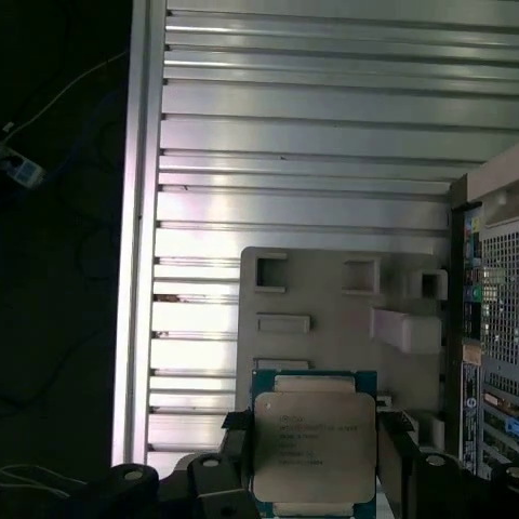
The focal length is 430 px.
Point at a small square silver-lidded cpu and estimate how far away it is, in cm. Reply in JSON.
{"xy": [315, 451], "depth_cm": 14.3}
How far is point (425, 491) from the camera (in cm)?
9.7
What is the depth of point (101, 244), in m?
1.267
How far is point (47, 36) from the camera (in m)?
1.304
